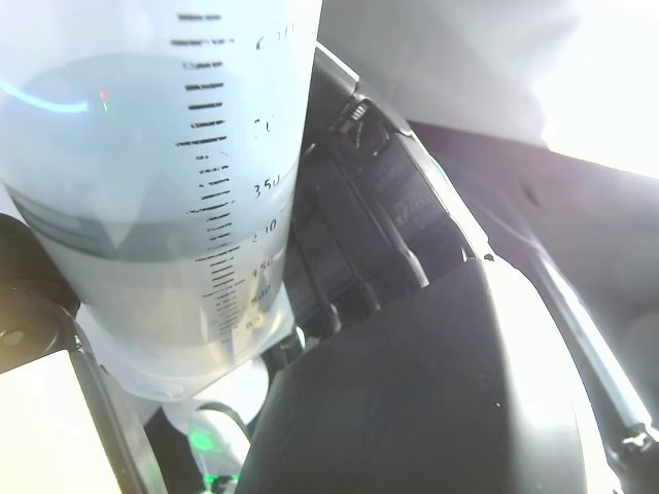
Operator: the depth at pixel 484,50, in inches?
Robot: ~12.1 in
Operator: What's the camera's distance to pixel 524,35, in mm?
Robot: ~286 mm
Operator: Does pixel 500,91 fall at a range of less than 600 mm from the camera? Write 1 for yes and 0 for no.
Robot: 1
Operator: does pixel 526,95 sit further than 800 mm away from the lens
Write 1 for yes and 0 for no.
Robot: 0
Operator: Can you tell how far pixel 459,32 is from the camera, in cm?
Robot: ~30.4 cm
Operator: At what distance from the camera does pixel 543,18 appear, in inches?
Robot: ~10.7 in
